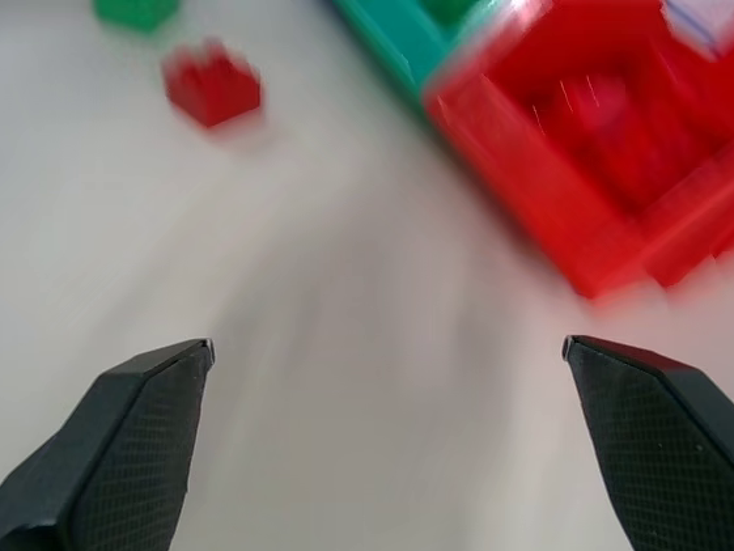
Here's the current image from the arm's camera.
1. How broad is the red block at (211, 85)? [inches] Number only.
1.5
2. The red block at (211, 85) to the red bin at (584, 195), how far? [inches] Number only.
6.3
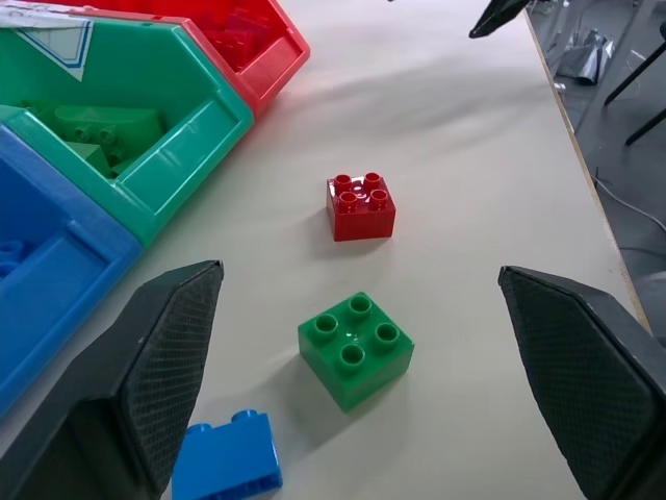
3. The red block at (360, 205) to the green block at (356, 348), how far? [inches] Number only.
3.5
